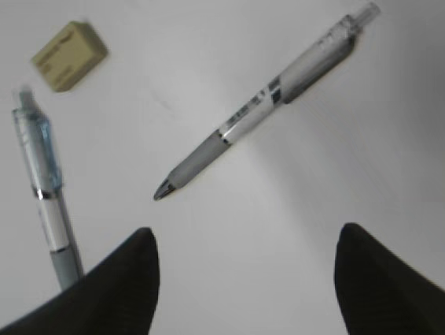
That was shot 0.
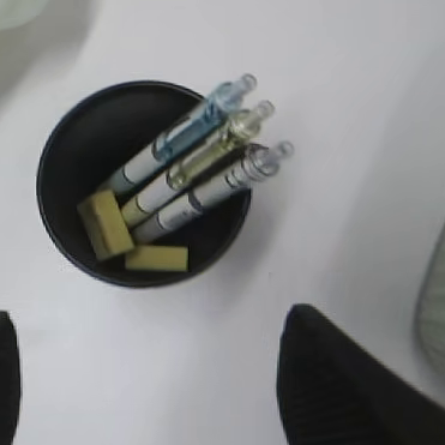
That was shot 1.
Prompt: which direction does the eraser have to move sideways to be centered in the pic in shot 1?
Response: Right

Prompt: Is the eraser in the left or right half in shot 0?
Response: Left

